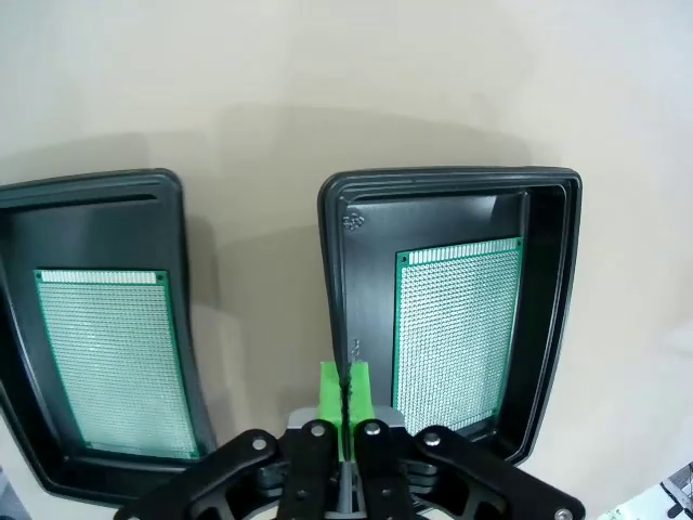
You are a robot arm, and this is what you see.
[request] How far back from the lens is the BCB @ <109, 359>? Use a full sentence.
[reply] From where the picture was taken, the BCB @ <109, 359> is about 17.7 centimeters away.
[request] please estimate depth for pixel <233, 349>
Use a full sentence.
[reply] Pixel <233, 349> appears at a camera distance of 19.1 centimeters.
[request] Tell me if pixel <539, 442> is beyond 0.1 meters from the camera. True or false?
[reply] true
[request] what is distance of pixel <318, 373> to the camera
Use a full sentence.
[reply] From the viewpoint of this photo, pixel <318, 373> is 20.4 centimeters away.
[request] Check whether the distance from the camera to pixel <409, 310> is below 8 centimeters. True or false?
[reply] false
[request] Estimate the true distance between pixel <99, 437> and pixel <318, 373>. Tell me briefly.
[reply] Straight-line distance, pixel <99, 437> to pixel <318, 373>: 14.6 centimeters.
